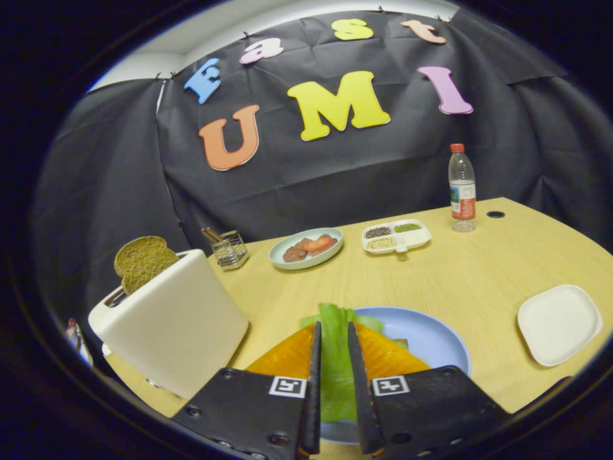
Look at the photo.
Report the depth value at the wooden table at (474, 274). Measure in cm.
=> I'd say 24.1 cm.
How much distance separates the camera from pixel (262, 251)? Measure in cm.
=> The camera is 67.2 cm from pixel (262, 251).
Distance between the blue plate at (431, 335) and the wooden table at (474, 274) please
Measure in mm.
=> ~167 mm
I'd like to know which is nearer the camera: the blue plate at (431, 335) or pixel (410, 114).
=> The blue plate at (431, 335) is closer.
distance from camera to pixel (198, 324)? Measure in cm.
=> Estimated at 19.8 cm.
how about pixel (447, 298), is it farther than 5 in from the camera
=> Yes.
